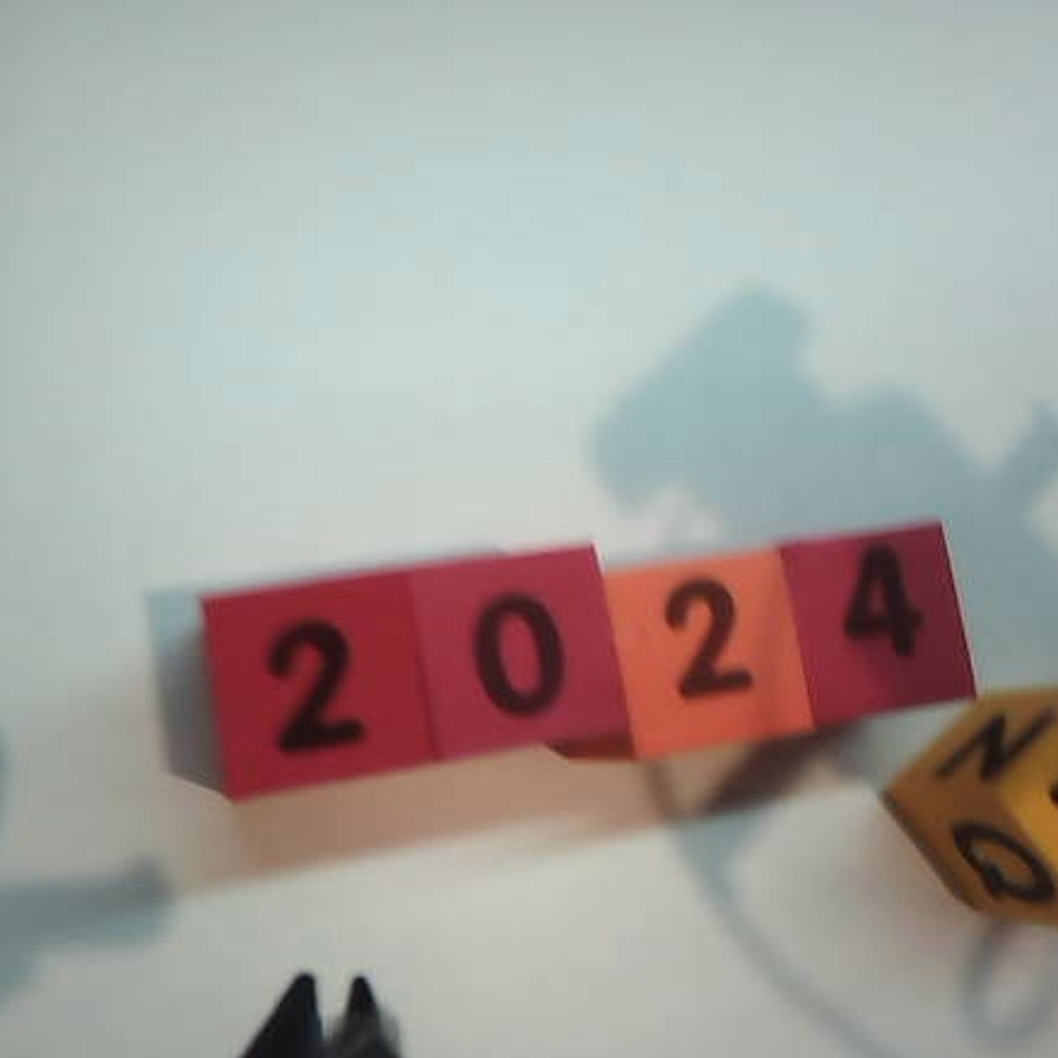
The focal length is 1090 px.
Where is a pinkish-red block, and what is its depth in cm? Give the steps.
Pixel: (873, 596)
Endpoints: (861, 535), (896, 707)
Apparent size = sqrt((896 - 861)^2 + (707 - 535)^2) = 176 px
Actual size: about 4.7 cm
Distance = focal length * actual size / apparent size = 1090 * 4.7 / 176 = 29.1 cm
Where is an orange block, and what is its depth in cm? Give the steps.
Pixel: (707, 639)
Endpoints: (689, 560), (718, 744)
Apparent size = sqrt((718 - 689)^2 + (744 - 560)^2) = 186 px
Actual size: about 4.8 cm
Distance = focal length * actual size / apparent size = 1090 * 4.8 / 186 = 28.1 cm
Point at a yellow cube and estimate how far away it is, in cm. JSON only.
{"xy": [1044, 806], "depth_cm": 29.7}
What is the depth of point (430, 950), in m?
0.306
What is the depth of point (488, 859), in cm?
31.4
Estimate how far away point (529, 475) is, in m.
0.338
